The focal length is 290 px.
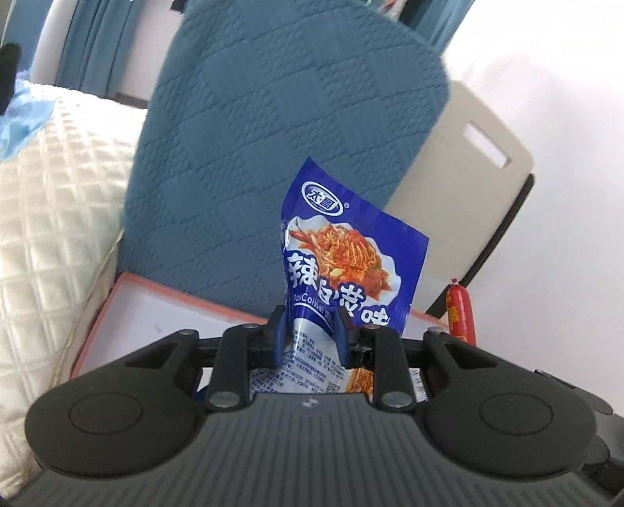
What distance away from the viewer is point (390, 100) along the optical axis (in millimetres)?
352

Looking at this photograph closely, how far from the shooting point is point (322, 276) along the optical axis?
0.539 ft

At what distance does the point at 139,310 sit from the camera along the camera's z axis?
1.319ft

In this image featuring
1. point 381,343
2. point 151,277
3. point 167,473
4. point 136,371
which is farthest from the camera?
point 151,277

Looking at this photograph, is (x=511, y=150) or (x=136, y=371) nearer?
(x=136, y=371)

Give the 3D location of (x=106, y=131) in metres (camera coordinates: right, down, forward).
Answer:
(-0.392, -0.227, 0.420)

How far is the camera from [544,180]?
63.0 centimetres

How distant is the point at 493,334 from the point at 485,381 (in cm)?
76.7

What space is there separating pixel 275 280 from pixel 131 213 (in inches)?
10.34

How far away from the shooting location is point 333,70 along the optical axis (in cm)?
32.3

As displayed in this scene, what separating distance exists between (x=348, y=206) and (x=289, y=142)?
0.222m

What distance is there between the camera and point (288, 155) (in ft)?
1.254

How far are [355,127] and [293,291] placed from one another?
0.296m

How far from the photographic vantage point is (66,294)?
0.828 feet

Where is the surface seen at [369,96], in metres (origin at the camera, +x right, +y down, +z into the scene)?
(0.076, -0.205, 0.348)

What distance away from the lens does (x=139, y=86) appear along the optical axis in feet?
5.036

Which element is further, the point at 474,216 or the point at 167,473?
the point at 474,216
